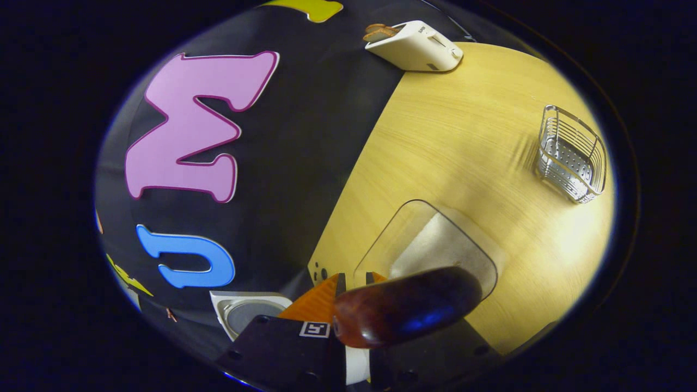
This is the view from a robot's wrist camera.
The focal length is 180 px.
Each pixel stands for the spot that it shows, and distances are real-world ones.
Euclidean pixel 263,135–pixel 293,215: 28 cm.
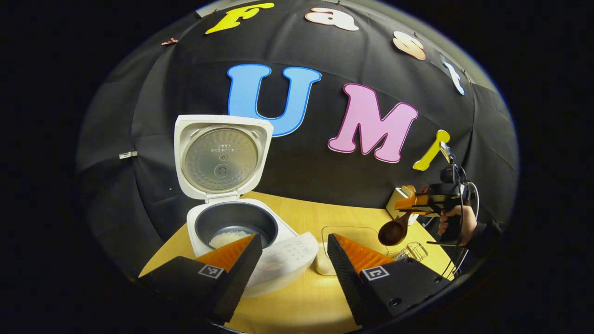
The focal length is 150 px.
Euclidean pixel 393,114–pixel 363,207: 57 cm.
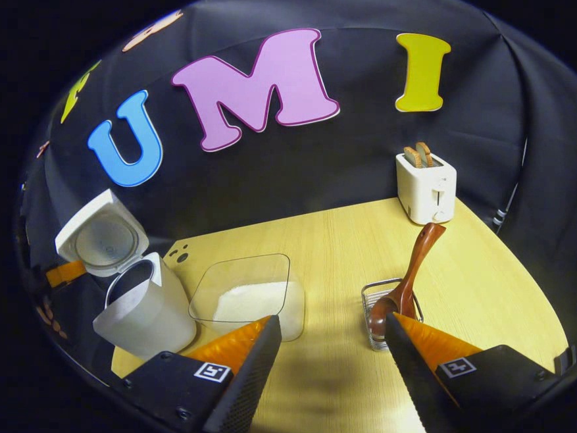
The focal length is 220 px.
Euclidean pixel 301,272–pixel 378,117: 49 cm.
